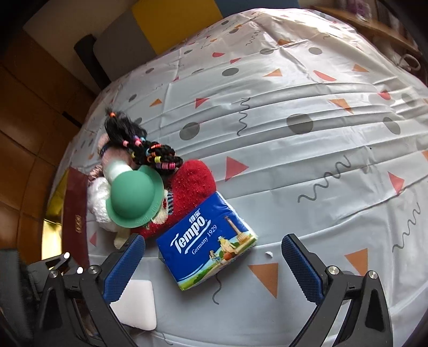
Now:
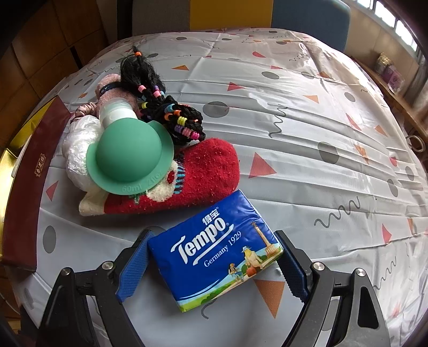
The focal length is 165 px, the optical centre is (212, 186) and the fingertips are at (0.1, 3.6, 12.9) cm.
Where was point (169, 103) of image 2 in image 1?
[146, 148]
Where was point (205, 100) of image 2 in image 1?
[180, 126]
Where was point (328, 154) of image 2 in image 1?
[300, 124]
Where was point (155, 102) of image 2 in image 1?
[139, 150]
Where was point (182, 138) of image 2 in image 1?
[166, 170]
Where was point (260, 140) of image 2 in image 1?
[229, 143]
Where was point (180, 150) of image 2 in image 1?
[168, 180]
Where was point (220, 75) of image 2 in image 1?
[188, 95]
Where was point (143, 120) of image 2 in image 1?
[135, 168]
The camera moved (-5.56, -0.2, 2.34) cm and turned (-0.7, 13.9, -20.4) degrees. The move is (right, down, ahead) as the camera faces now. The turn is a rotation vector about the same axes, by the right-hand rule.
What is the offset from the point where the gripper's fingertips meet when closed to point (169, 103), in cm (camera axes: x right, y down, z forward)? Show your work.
Same point in image 1: (146, 148)
Lens distortion: large, but it mostly cancels out here
With the camera's turn undone = (146, 148) rotated by (0.7, -13.9, 20.4) degrees = (115, 110)
Parallax in x = 115 - 169 = -54 px
Pixels from centre = 115 - 212 = -97 px
Depth = (focal length × move right - pixels from centre × move ahead) / parallax = (165 × (-5.56) - (-97) × 2.34) / (-54) = (-917.4 - (-226.98)) / (-54) = -690.42 / (-54) = 12.8 cm
Right of the camera ≈ -3.8 cm
Down from the camera ≈ -7.3 cm
From the fingertips = (right, down, depth) - fingertips = (-3.8, -7.3, 12.8) - (0.1, 3.6, 12.9) = (-3.9, -10.9, -0.1) cm
Between the fingers? no
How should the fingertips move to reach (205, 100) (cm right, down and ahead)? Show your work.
Same point in image 1: (180, 126)
Lens distortion: large, but it mostly cancels out here
With the camera's turn undone = (180, 126) rotated by (0.7, -13.9, 20.4) degrees = (162, 105)
Parallax in x = 162 - 205 = -43 px
Pixels from centre = 162 - 212 = -50 px
Depth = (focal length × move right - pixels from centre × move ahead) / parallax = (165 × (-5.56) - (-50) × 2.34) / (-43) = (-917.4 - (-117)) / (-43) = -800.4 / (-43) = 18.6 cm
Right of the camera ≈ -1.0 cm
Down from the camera ≈ -10.8 cm
From the fingertips = (right, down, depth) - fingertips = (-1.0, -10.8, 18.6) - (0.1, 3.6, 12.9) = (-1.1, -14.4, 5.7) cm
Between the fingers? no
